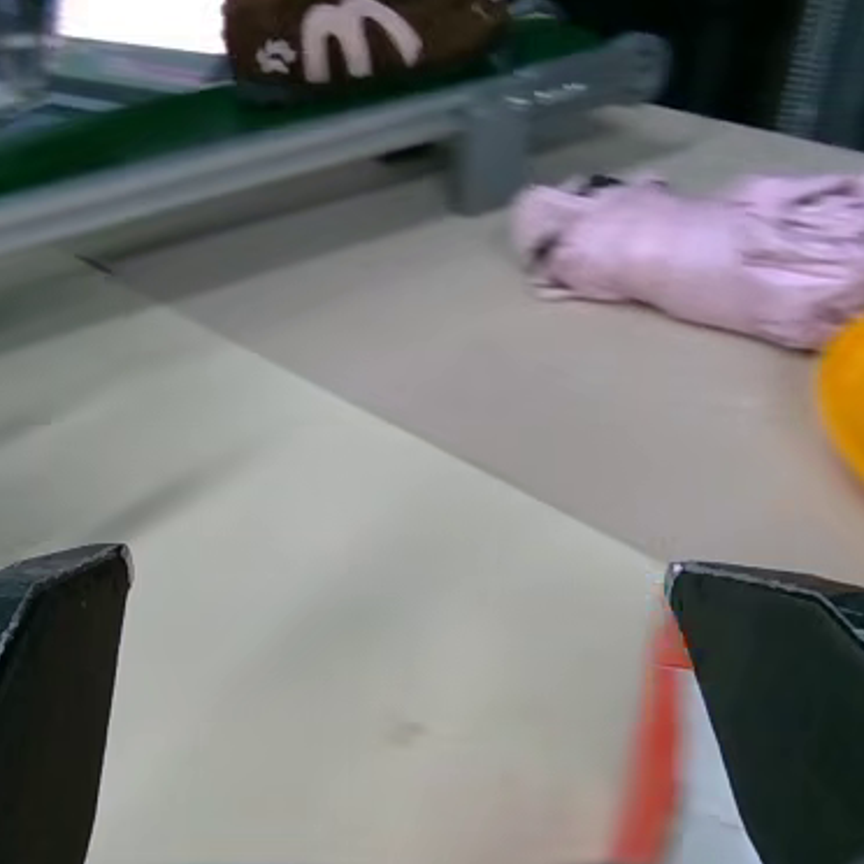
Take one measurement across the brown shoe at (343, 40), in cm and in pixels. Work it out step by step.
Real size ~ 14.5 cm
Edge pixels: (226, 40), (495, 40)
Size in pixels = 495 - 226 = 269 px
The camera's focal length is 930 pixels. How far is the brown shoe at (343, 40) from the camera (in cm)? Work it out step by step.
Distance = focal length * real size / size in pixels = 930 * 14.5 / 269 = 50.1 cm
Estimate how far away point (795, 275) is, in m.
0.381
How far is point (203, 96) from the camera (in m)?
0.463
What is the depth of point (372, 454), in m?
0.347
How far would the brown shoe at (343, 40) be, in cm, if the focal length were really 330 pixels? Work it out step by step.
Distance = focal length * real size / size in pixels = 330 * 14.5 / 269 = 17.8 cm
